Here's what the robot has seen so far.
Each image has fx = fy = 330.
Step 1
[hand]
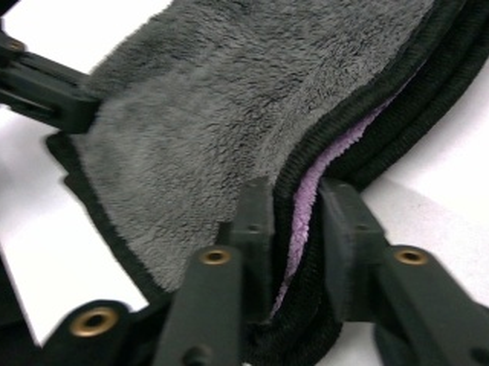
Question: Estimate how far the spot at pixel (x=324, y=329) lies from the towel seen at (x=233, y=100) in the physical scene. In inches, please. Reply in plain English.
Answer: A string stretched from the towel seen at (x=233, y=100) to the spot at pixel (x=324, y=329) would measure 3.6 in.

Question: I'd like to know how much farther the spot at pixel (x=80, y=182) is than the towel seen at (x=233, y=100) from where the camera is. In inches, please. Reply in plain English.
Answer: From the viewpoint, the spot at pixel (x=80, y=182) is farther than the towel seen at (x=233, y=100) by approximately 1.4 in.

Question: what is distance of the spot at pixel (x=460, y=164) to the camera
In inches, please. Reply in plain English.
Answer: The spot at pixel (x=460, y=164) appears at a camera distance of 4.1 in.

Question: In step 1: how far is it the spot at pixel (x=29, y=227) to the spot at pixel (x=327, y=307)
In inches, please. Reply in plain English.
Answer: The vector from the spot at pixel (x=29, y=227) to the spot at pixel (x=327, y=307) has a length of 7.3 in.

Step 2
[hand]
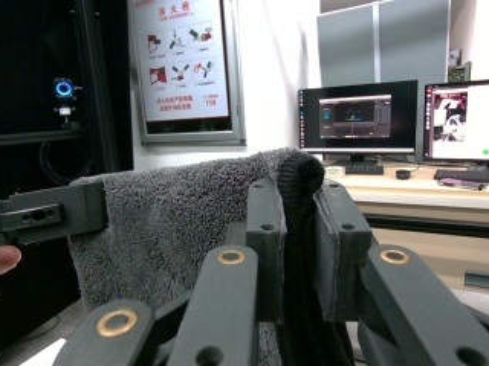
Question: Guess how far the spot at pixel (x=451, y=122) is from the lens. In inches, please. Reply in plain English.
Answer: The estimated depth of the spot at pixel (x=451, y=122) from the camera is 56.8 in.

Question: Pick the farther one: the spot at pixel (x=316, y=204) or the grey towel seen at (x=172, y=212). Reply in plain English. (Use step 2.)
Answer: Between the spot at pixel (x=316, y=204) and the grey towel seen at (x=172, y=212), the one lying at greater depth is the grey towel seen at (x=172, y=212).

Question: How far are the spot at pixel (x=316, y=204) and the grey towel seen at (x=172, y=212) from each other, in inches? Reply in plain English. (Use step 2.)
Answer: Measured in 3D, the distance from the spot at pixel (x=316, y=204) to the grey towel seen at (x=172, y=212) is 3.2 in.

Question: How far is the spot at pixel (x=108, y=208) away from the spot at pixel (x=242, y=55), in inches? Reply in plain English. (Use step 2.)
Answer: The vector from the spot at pixel (x=108, y=208) to the spot at pixel (x=242, y=55) has a length of 54.1 in.

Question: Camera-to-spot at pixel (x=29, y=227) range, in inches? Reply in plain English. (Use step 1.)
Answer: Measured from the camera, the spot at pixel (x=29, y=227) is 7.9 in away.

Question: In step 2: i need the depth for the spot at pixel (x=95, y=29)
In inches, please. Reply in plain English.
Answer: Seen from the camera, the spot at pixel (x=95, y=29) lies at a depth of 58.2 in.

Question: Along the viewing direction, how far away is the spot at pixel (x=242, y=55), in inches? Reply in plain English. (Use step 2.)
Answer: From where the picture was taken, the spot at pixel (x=242, y=55) is about 56.1 in away.

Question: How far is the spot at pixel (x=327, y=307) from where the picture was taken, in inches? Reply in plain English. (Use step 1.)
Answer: The depth of the spot at pixel (x=327, y=307) is 3.3 in.

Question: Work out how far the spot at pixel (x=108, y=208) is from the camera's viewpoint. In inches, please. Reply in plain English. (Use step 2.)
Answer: In camera coordinates, the spot at pixel (x=108, y=208) has a depth of 6.7 in.

